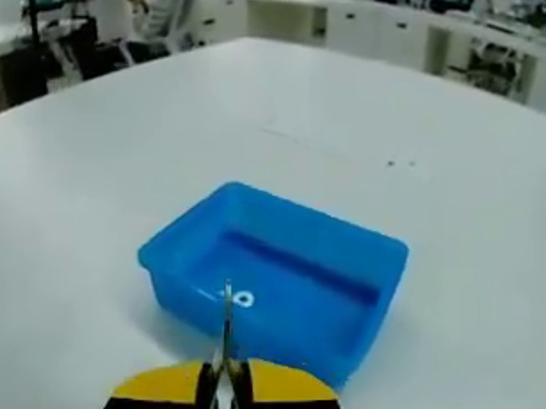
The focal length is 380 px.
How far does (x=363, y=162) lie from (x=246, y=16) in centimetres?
288.9

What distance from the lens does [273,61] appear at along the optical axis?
883 millimetres

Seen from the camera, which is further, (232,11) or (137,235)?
(232,11)

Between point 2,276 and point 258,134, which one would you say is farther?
point 258,134

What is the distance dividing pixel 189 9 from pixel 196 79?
5.241 feet

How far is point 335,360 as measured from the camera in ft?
0.624

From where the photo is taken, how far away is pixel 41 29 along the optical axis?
1607 mm

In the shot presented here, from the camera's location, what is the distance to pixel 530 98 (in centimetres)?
194.1

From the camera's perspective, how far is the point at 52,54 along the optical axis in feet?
6.006

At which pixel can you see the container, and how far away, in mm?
(271,276), 302 mm

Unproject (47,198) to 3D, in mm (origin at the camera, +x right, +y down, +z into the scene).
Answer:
(-254, -4, 372)

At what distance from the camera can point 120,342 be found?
24.0 centimetres

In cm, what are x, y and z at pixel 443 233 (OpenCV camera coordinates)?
(17.7, 3.2, 36.1)

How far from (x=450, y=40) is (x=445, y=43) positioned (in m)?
0.238

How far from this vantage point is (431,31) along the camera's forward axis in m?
2.196

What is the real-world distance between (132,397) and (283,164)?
1.295 feet

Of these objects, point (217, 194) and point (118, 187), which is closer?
point (217, 194)

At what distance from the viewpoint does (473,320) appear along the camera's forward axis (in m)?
0.269
